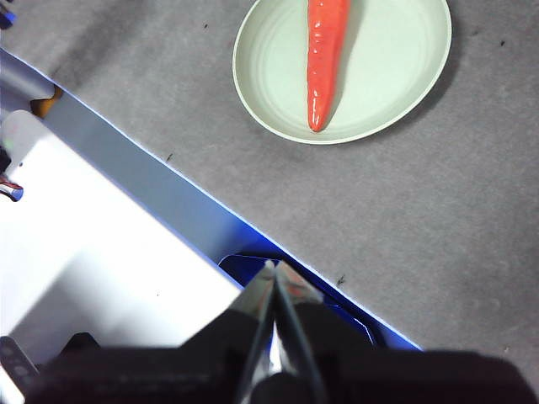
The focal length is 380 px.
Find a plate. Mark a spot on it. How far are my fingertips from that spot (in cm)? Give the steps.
Where the fingertips would meet: pixel (275, 274), depth ≈ 13.4 cm
Plate: pixel (397, 42), depth ≈ 35.4 cm
Ahead = object depth − fingertip depth = 35.4 − 13.4 = 22.0 cm
Right of the fingertips ≈ 11.3 cm
Down from the fingertips ≈ -17.3 cm
Total distance = √(ahead² + right² + down²) = √(22.0² + 11.3² + (-17.3)²) = 30.2 cm
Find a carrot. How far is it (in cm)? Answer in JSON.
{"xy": [328, 14], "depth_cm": 34.3}
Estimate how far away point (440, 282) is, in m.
0.298
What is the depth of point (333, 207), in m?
0.339
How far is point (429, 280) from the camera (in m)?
0.301
